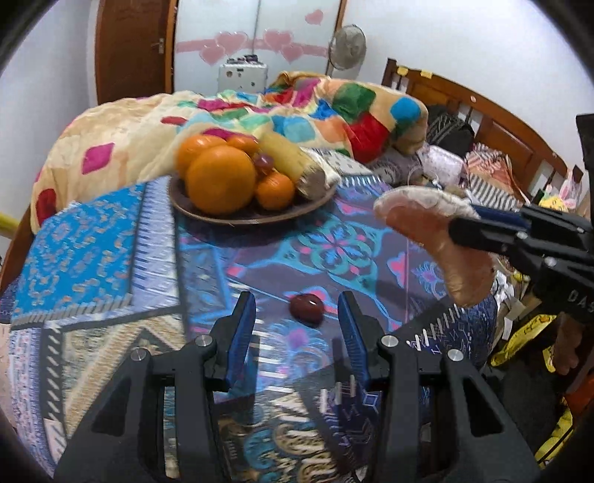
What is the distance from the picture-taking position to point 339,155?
0.343 meters

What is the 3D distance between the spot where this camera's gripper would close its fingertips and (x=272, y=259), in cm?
6.1

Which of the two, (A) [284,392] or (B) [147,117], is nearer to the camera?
(A) [284,392]

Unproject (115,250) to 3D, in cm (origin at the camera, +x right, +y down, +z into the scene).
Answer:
(-17.7, 1.0, 16.9)

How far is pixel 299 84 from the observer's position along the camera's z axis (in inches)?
32.42

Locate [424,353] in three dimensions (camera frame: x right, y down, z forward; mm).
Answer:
(47, 42, 67)

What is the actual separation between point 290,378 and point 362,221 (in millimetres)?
174

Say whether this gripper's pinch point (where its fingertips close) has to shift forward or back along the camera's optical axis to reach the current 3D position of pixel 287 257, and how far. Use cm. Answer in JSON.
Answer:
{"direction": "forward", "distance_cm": 5.7}

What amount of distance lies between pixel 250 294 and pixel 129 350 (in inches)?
4.02

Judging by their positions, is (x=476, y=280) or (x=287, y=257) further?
(x=287, y=257)

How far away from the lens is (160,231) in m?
0.194

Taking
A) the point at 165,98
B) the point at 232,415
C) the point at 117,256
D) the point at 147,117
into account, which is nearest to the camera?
the point at 232,415

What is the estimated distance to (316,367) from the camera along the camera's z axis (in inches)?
4.87

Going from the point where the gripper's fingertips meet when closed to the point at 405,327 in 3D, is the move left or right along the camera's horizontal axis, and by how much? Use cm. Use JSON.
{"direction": "right", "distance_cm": 8.2}

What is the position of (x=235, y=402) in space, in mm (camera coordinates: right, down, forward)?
(-35, 92, 102)

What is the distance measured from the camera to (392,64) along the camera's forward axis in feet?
3.868

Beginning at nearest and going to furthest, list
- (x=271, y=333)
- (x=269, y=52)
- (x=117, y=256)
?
1. (x=271, y=333)
2. (x=117, y=256)
3. (x=269, y=52)

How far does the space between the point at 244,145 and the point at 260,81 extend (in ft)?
5.224

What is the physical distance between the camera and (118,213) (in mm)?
205

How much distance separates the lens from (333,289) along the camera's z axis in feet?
0.555

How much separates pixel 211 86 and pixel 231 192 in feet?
6.463

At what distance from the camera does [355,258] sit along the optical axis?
0.647ft

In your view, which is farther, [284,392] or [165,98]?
[165,98]

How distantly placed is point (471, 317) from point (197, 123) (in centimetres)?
55.4

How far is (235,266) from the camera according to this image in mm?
176

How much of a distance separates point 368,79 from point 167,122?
1696 millimetres

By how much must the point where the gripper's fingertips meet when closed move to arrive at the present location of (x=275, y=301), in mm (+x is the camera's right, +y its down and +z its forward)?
(-15, 9, 27)
